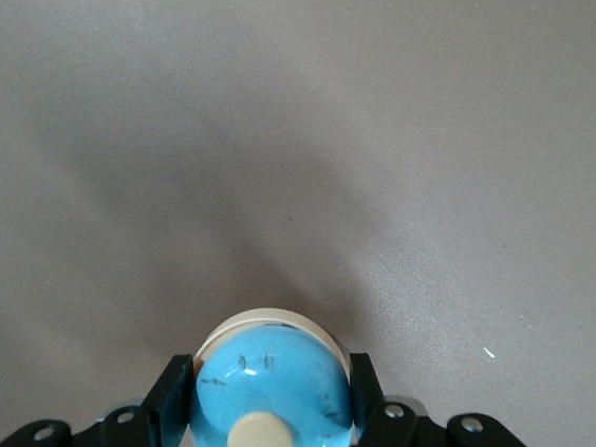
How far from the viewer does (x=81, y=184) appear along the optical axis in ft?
0.578

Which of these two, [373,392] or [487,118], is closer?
[373,392]

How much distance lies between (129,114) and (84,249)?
6.2 cm

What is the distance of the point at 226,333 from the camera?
0.521 feet

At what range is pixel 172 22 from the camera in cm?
17.4

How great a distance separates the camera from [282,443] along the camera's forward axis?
12.7cm

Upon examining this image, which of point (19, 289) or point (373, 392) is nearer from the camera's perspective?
point (373, 392)

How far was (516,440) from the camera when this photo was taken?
99 mm

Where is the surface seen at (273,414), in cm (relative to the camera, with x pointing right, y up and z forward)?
(-0.8, -6.1, 12.9)

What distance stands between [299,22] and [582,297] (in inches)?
6.68

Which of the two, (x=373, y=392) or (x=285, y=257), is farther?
(x=285, y=257)

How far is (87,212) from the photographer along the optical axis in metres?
0.177

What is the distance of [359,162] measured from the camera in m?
0.175

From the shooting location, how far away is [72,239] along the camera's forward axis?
177 mm

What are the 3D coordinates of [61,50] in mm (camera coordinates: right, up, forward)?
(-102, 75, 175)

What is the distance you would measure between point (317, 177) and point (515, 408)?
0.132 m

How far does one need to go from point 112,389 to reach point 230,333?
0.067m

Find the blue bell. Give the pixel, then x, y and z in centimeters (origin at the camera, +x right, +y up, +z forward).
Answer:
[269, 396], at (-0.9, -5.6, 13.2)
